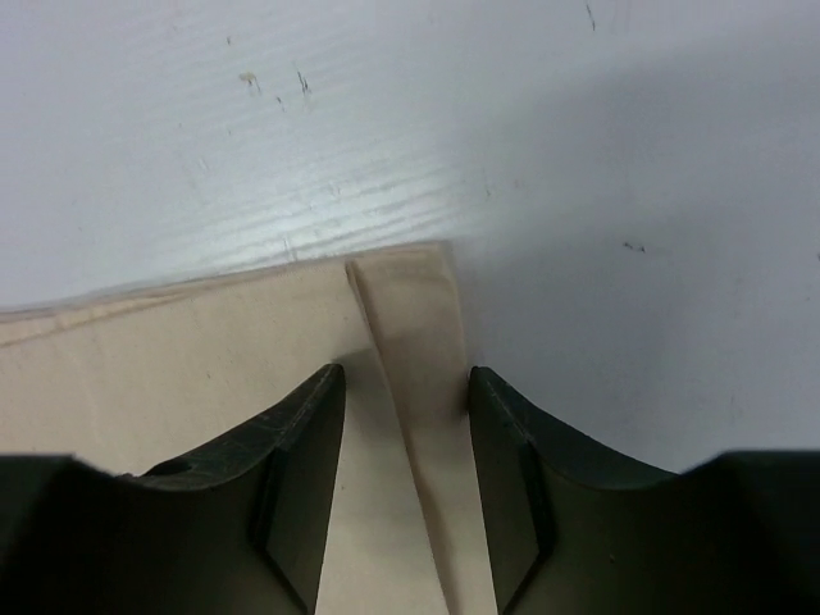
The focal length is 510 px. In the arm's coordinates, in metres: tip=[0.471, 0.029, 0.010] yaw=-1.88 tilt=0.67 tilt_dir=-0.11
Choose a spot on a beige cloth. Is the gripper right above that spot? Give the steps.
Beige cloth: pixel (123, 383)
Where the gripper would land: (399, 365)
Offset right in the picture: about -0.093 m
Offset up in the picture: about -0.011 m
Picture right, in the arm's axes = (cos(yaw), sin(yaw)) = (cos(-1.88), sin(-1.88)) = (-0.304, -0.953)
Picture up, in the arm's axes = (-sin(yaw), cos(yaw)) = (0.953, -0.304)
Move = offset right * picture right + offset up * picture up = -0.093 * (-0.304, -0.953) + (-0.011) * (0.953, -0.304) = (0.018, 0.092) m
Goal = tip + move = (0.471, 0.029) + (0.018, 0.092) = (0.489, 0.121) m
Length of the move = sqrt(0.018^2 + 0.092^2) = 0.094 m
Lined up (within 0.02 m)? 0.094 >= 0.02, so no
